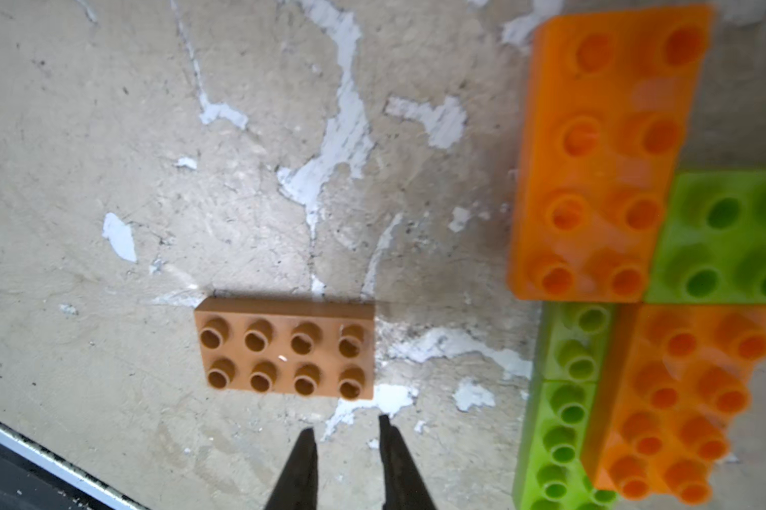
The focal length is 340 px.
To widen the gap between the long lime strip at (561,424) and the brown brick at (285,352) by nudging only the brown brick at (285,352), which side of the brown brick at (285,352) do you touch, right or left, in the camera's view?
Right.
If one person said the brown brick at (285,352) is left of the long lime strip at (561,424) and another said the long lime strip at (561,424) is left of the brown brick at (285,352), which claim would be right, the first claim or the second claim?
The first claim.
